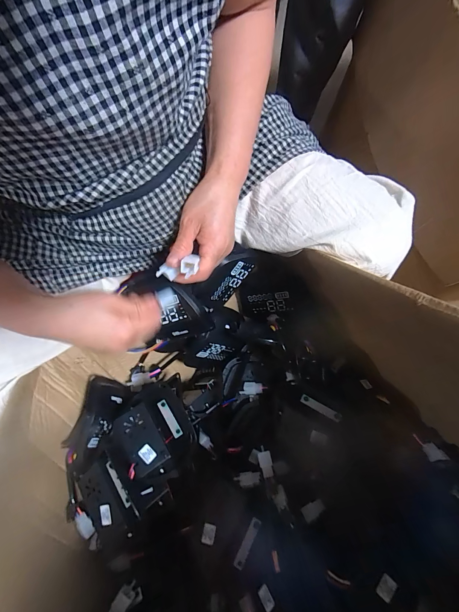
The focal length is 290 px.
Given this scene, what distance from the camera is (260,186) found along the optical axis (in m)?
0.371

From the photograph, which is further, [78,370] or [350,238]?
[78,370]

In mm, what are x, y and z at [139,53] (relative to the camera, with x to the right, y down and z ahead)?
(-60, -168, 192)

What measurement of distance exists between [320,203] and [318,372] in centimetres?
22.8

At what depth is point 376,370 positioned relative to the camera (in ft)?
1.464

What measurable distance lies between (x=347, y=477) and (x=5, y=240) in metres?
0.518

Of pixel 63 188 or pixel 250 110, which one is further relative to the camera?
pixel 250 110

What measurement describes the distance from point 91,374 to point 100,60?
40.7 cm

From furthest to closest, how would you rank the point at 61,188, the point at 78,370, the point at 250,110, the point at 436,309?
the point at 78,370, the point at 250,110, the point at 61,188, the point at 436,309

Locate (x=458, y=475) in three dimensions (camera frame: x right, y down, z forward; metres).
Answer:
(0.263, 0.195, 0.330)

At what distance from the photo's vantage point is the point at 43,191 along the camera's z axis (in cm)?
26.5

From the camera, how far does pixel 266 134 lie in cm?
37.5

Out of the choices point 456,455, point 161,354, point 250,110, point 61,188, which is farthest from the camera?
point 161,354

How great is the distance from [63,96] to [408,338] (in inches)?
14.46

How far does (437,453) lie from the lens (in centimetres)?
36.4

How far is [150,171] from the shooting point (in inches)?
11.95

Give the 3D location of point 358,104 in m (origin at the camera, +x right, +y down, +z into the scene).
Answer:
(0.266, -0.415, 0.593)

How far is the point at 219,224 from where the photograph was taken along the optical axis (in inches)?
12.72

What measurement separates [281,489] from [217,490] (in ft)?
0.327

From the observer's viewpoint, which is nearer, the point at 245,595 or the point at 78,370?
the point at 245,595

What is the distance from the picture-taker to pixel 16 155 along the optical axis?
0.214 metres

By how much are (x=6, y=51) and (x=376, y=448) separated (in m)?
0.480

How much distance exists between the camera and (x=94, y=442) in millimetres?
409
